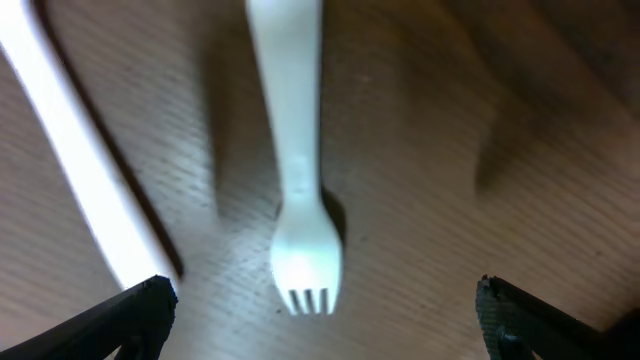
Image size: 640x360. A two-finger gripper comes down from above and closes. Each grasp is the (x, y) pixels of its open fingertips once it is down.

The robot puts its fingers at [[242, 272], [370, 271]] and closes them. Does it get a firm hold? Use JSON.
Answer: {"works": true}

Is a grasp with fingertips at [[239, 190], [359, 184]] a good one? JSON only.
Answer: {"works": false, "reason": "slips"}

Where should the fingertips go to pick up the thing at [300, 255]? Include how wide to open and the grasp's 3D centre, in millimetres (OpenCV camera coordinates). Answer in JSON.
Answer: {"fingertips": [[245, 256], [366, 255]], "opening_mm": 47, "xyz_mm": [-6, 30, 127]}

